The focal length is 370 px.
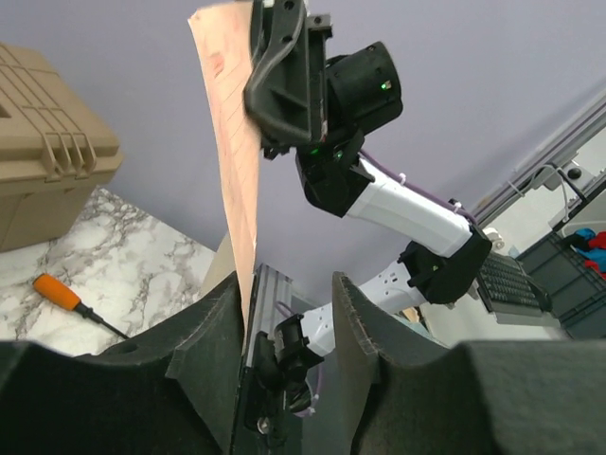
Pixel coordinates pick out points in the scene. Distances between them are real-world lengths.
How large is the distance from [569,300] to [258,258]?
2.115m

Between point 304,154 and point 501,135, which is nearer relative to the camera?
point 304,154

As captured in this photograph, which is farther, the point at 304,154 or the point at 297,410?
the point at 297,410

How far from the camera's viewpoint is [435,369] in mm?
41

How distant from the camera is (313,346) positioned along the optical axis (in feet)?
1.929

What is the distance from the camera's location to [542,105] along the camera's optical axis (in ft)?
2.286

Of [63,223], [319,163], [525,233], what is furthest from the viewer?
[525,233]

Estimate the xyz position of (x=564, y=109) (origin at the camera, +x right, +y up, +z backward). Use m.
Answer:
(0.494, 0.234, -0.702)

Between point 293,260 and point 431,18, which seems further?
point 293,260

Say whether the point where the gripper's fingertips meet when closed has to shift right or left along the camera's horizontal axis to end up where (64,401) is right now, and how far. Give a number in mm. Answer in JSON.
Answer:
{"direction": "left", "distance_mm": 21}

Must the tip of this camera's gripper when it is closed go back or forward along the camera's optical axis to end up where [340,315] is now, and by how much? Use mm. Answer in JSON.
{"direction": "back", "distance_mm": 35}

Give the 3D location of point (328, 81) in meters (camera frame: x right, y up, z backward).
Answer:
(0.020, 0.139, -0.340)

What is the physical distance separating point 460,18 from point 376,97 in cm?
39.6

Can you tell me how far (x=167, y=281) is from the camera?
70.0cm

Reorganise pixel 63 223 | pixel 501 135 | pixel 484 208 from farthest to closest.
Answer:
pixel 484 208
pixel 501 135
pixel 63 223

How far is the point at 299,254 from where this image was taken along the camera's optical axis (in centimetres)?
90.7

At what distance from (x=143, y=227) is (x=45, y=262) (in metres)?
0.210

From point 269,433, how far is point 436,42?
0.712m

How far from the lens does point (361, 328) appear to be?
8.8 centimetres

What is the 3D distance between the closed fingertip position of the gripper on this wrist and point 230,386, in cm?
4.8

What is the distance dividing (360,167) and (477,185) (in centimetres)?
49.6

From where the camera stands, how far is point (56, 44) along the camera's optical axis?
2.138 feet

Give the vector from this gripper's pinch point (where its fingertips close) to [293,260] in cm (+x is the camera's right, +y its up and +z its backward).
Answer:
(-2.6, -5.0, -76.8)

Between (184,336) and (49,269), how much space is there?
1.997ft

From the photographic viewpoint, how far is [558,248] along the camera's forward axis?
7.877 feet

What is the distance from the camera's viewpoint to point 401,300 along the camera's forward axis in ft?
1.779

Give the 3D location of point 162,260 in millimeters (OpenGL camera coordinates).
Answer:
(-283, -55, -730)
